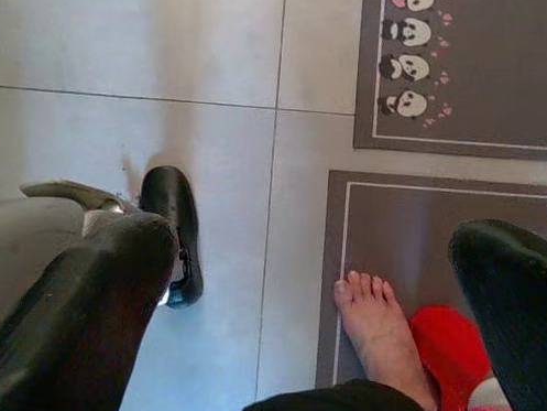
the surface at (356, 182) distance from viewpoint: 0.641 meters
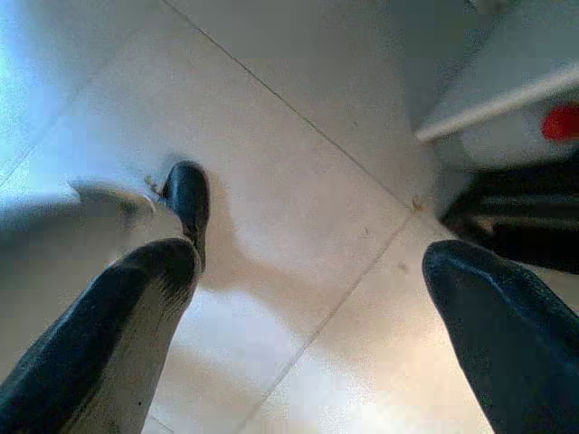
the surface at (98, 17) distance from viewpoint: 0.600 meters
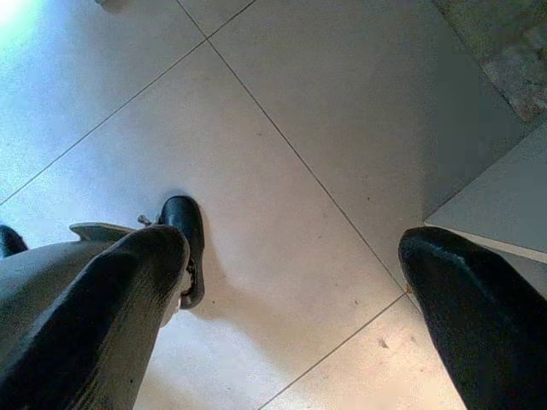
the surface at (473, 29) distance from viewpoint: 0.621 meters
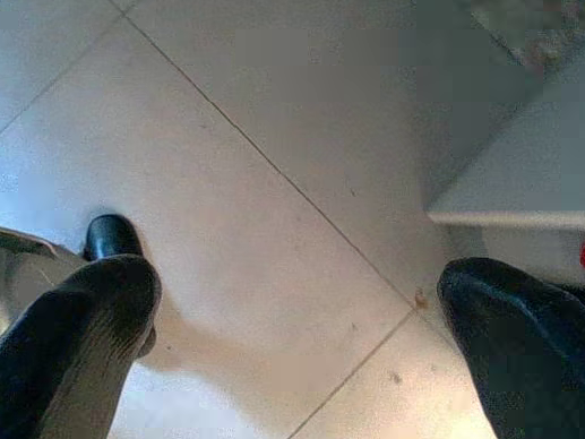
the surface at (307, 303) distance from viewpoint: 0.667 meters
